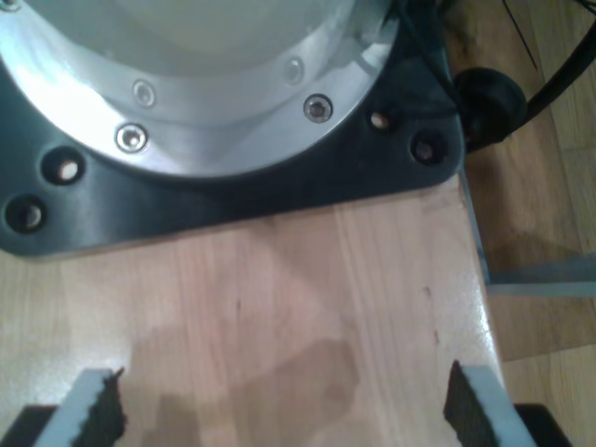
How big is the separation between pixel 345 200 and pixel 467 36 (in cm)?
94.6

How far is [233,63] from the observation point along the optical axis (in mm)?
101

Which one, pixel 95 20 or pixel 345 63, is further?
pixel 345 63

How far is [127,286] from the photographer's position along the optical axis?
17.4 centimetres

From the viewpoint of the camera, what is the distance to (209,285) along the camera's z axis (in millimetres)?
176

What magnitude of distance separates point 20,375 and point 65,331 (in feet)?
0.06

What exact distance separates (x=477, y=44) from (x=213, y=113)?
3.290 ft

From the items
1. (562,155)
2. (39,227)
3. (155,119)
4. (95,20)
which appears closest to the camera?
(95,20)

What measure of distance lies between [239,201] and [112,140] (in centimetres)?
3.9

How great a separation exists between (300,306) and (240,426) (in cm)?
4.0

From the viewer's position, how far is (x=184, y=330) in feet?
0.57

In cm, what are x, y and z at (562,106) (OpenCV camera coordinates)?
(44.7, -20.6, 97.5)

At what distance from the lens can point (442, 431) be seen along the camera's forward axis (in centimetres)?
17.7

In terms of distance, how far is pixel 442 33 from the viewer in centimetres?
19.1

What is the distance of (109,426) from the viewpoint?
0.395ft

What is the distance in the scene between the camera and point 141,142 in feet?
0.51

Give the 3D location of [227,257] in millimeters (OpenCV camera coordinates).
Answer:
(-22, 9, 178)

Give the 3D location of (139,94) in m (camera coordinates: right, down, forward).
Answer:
(-0.032, -0.027, 0.114)

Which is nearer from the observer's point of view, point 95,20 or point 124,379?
point 95,20

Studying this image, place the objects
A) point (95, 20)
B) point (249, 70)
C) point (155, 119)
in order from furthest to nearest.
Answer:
point (155, 119)
point (249, 70)
point (95, 20)

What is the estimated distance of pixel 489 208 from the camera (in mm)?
952

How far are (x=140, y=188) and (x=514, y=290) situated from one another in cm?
50.1

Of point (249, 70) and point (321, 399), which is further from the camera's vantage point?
point (321, 399)
